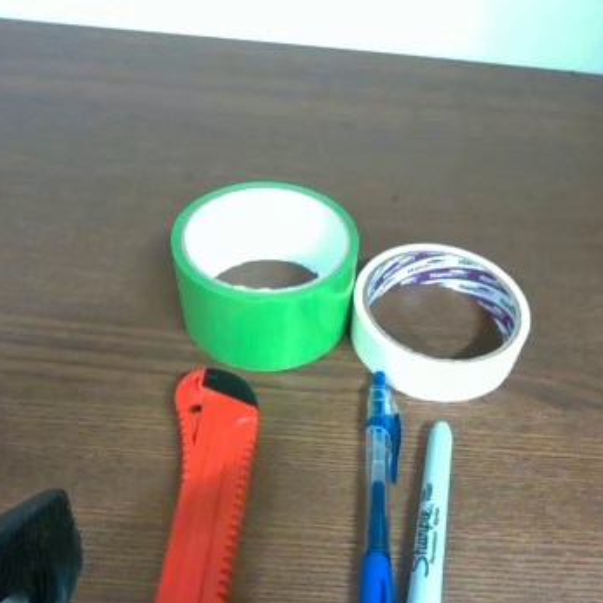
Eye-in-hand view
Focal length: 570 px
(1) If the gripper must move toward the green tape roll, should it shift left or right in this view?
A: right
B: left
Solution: B
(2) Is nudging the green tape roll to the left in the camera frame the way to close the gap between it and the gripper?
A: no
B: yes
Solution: A
